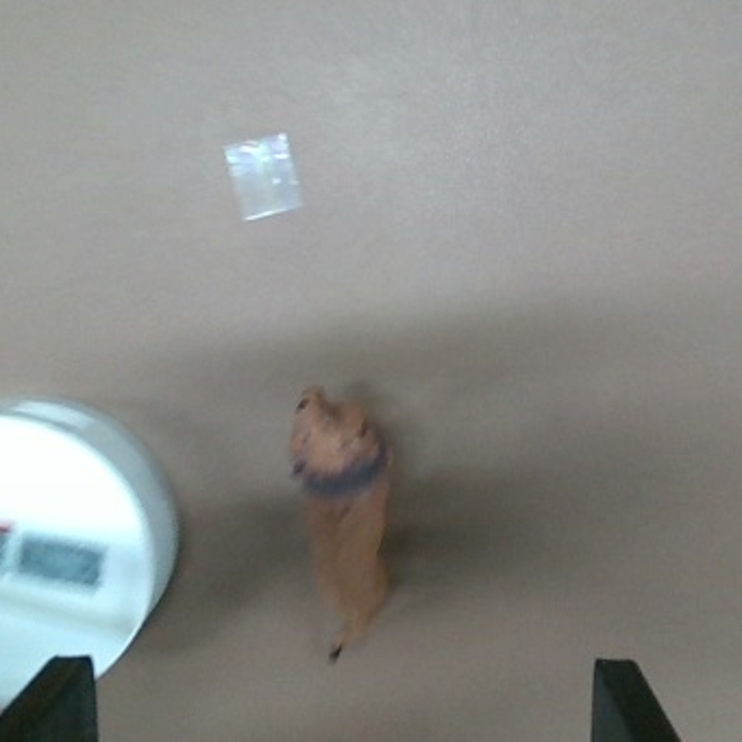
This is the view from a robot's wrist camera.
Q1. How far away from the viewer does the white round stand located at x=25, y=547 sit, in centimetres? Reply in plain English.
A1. From the viewpoint of this photo, the white round stand located at x=25, y=547 is 32.9 centimetres away.

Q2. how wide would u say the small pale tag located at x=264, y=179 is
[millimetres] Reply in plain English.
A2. The physical width of the small pale tag located at x=264, y=179 comes out to 26 millimetres.

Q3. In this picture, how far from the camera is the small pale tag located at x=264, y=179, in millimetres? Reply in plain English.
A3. The z-distance from the camera to the small pale tag located at x=264, y=179 is 335 millimetres.

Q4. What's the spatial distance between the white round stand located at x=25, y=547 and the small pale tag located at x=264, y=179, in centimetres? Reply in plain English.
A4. The small pale tag located at x=264, y=179 lies at a distance from the white round stand located at x=25, y=547 of about 17.3 centimetres.

